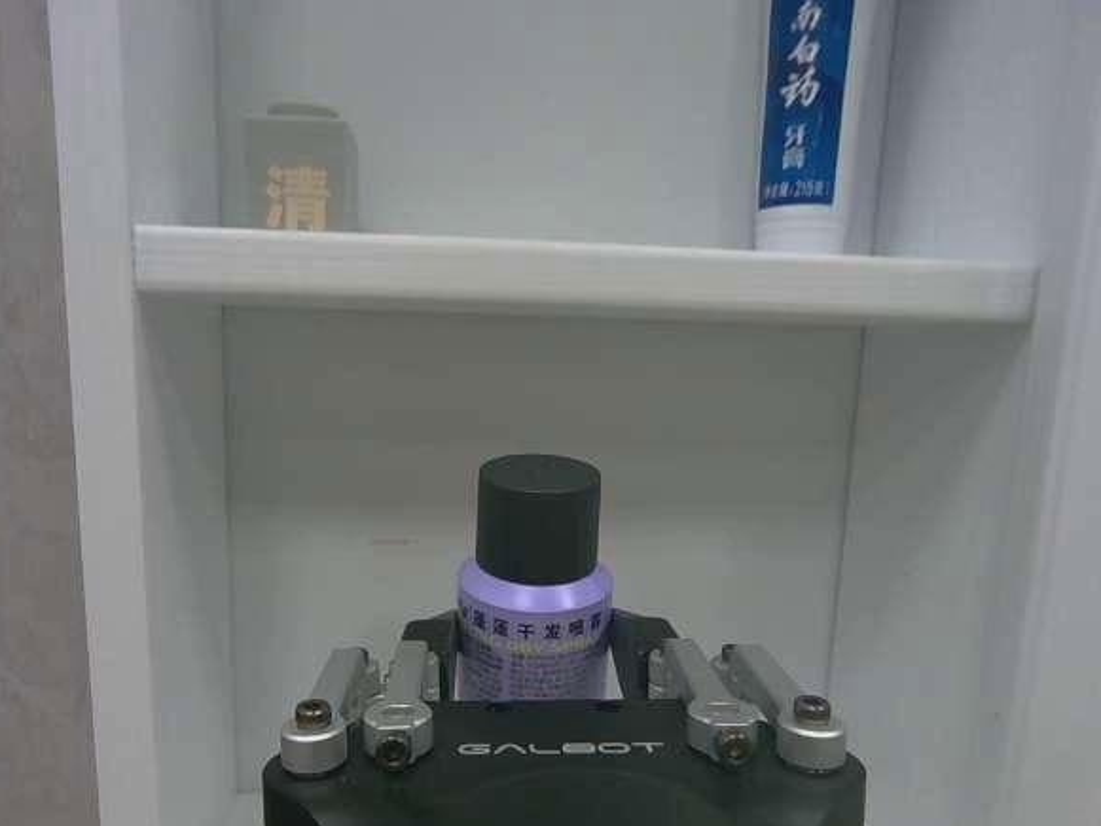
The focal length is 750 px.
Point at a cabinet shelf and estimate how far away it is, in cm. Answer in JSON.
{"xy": [571, 277], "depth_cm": 20.1}
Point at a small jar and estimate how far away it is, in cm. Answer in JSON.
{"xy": [296, 171], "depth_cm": 22.4}
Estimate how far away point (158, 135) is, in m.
0.198
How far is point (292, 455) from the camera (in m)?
0.291
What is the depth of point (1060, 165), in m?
0.207
